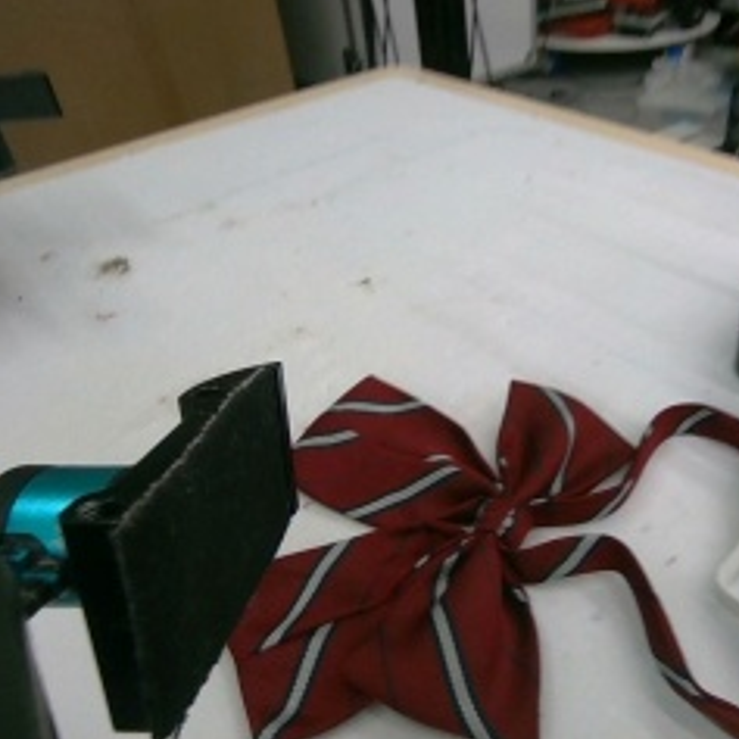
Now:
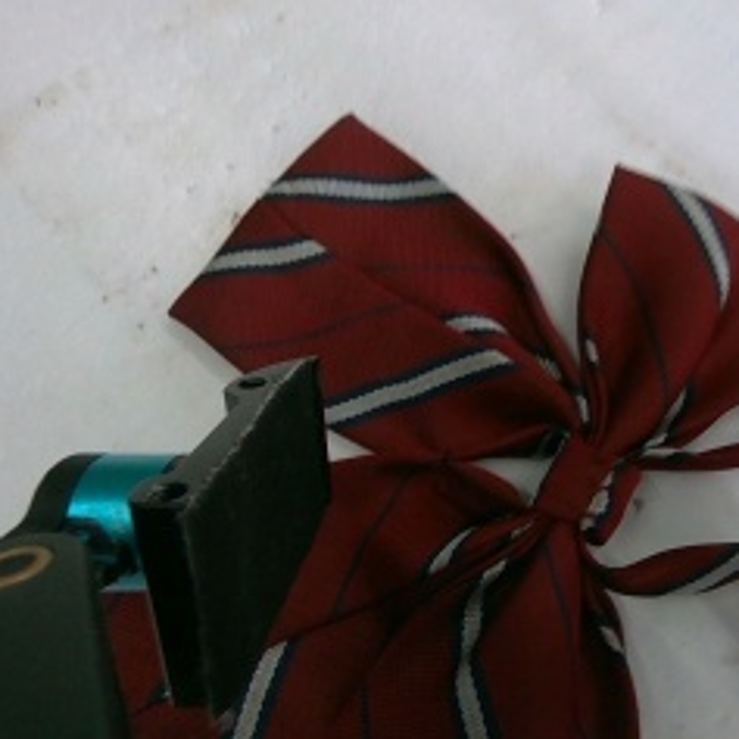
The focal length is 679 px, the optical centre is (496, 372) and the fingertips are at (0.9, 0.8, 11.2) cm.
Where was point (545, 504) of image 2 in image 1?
[479, 526]
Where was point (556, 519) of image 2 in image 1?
[486, 531]
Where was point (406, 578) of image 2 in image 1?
[404, 575]
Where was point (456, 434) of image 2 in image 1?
[431, 511]
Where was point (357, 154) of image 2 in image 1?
[376, 391]
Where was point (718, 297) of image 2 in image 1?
[568, 433]
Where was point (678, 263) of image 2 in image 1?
[547, 420]
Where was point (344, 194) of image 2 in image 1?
[369, 410]
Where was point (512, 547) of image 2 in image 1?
[461, 547]
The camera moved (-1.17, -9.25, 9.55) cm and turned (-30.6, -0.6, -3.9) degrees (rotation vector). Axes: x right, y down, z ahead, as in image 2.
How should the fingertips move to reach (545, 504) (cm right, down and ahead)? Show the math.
Same point in image 1: (479, 526)
Lens distortion: small
Without the rotation = (479, 526) rotated by (30.6, 0.6, 3.9) degrees = (488, 153)
Shift in y = 153 − 504 = -351 px
Pixels from centre = 153 − 372 = -219 px
Depth = (focal length × move down − pixels from centre × move ahead) ÷ shift = (679 × (-9.25) − (-219) × 9.55) ÷ (-351) = (-6280.75 − (-2091.45)) ÷ (-351) = -4189.3 ÷ (-351) = 11.9 cm
Right of the camera = (x − centre x) × depth ÷ focal length = (545 − 496) × 11.9 ÷ 679 = 0.9 cm
Down from the camera = (y − centre y) × depth ÷ focal length = (504 − 372) × 11.9 ÷ 679 = 2.3 cm
From the fingertips = (right, down, depth) − fingertips = (0.9, 2.3, 11.9) − (0.9, 0.8, 11.2) = (0.0, 1.5, 0.7) cm
Is that point where the fingertips would close? maybe
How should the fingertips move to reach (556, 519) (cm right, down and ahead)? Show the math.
Same point in image 1: (486, 531)
Lens distortion: small
Without the rotation = (486, 531) rotated by (30.6, 0.6, 3.9) degrees = (495, 158)
Shift in y = 158 − 519 = -361 px
Pixels from centre = 158 − 372 = -214 px
Depth = (focal length × move down − pixels from centre × move ahead) ÷ shift = (679 × (-9.25) − (-214) × 9.55) ÷ (-361) = (-6280.75 − (-2043.7)) ÷ (-361) = -4237.05 ÷ (-361) = 11.7 cm
Right of the camera = (x − centre x) × depth ÷ focal length = (556 − 496) × 11.7 ÷ 679 = 1.0 cm
Down from the camera = (y − centre y) × depth ÷ focal length = (519 − 372) × 11.7 ÷ 679 = 2.5 cm
From the fingertips = (right, down, depth) − fingertips = (1.0, 2.5, 11.7) − (0.9, 0.8, 11.2) = (0.1, 1.7, 0.5) cm
Is that point where the fingertips would close? maybe
